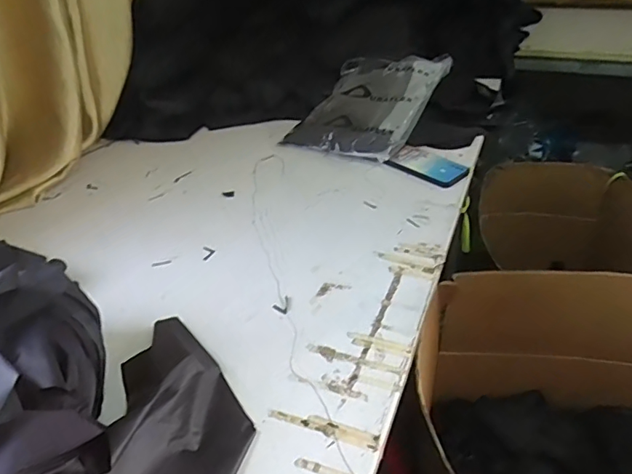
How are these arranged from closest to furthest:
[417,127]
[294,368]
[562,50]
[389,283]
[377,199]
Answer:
[294,368] → [389,283] → [377,199] → [417,127] → [562,50]

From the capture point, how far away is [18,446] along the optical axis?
385mm

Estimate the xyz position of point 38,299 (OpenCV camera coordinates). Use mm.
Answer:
(-268, 61, 481)

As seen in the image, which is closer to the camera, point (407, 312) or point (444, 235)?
point (407, 312)

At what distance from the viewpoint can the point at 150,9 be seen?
1.232m

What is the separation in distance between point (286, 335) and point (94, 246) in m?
0.375

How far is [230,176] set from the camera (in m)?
0.994

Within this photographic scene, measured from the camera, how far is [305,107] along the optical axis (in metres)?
1.157

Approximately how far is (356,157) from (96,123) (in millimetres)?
573

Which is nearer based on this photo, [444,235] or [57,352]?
[57,352]

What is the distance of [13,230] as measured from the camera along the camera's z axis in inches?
33.27

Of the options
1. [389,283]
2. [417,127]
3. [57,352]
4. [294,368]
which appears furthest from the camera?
[417,127]

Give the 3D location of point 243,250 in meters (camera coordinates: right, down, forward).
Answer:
(-0.116, 0.021, 0.794)

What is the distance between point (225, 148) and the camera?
109.1 centimetres

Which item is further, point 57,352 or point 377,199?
point 377,199

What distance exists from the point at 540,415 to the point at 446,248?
1.835 feet

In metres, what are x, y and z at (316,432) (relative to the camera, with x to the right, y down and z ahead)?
(0.000, 0.211, 0.536)

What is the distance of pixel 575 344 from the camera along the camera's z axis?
3.540 ft

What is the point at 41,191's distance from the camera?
37.31 inches

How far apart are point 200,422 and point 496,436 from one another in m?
0.768

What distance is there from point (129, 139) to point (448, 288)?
0.774m

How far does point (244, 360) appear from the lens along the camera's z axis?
2.013 feet

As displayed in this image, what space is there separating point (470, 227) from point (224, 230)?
25.92 inches
